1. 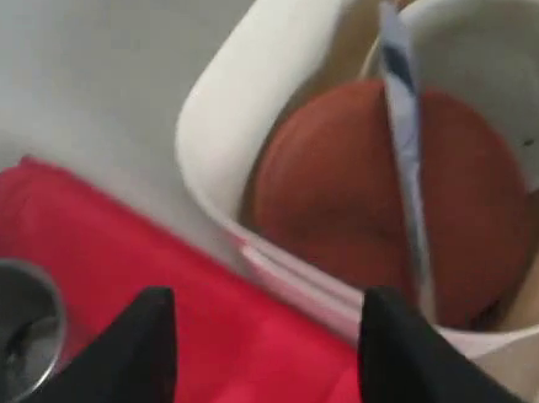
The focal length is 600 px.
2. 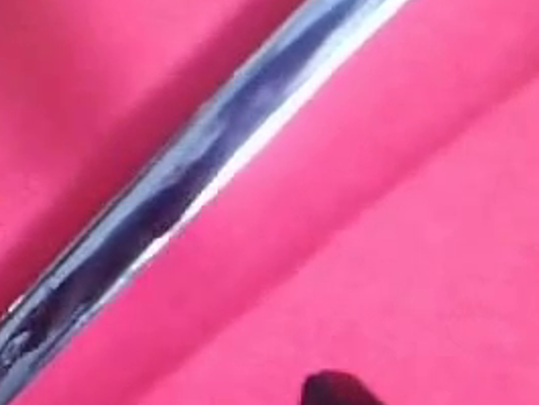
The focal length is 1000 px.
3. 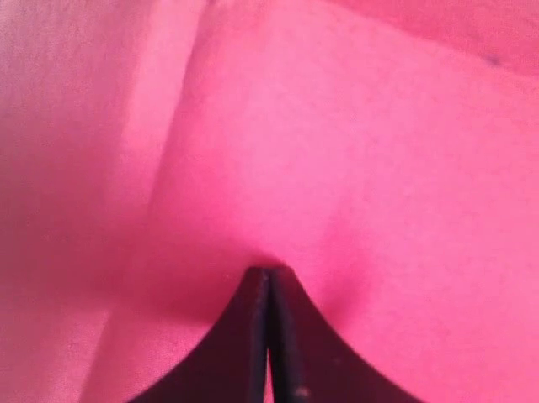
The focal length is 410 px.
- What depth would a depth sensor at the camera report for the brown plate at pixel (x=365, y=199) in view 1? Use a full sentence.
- The depth at the brown plate at pixel (x=365, y=199) in view 1 is 13.8 in.
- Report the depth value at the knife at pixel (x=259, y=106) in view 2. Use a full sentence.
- Looking through the camera, the knife at pixel (x=259, y=106) in view 2 is about 5.6 in away.
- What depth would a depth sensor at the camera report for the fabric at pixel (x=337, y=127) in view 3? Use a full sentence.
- The fabric at pixel (x=337, y=127) in view 3 sits 4.2 in from the camera.
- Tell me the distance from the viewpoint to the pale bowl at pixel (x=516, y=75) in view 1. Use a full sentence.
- From where the picture was taken, the pale bowl at pixel (x=516, y=75) in view 1 is about 14.5 in away.
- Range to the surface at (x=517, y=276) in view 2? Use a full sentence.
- The camera's distance to the surface at (x=517, y=276) in view 2 comes out to 5.7 in.
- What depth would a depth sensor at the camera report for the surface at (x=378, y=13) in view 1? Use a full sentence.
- The depth of the surface at (x=378, y=13) in view 1 is 15.7 in.
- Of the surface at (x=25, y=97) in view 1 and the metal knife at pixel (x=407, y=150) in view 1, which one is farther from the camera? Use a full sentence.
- Seen from the camera, of the metal knife at pixel (x=407, y=150) in view 1 and the surface at (x=25, y=97) in view 1 the further one is the surface at (x=25, y=97) in view 1.
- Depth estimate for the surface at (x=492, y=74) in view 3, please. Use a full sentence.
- The depth at the surface at (x=492, y=74) in view 3 is 4.1 in.
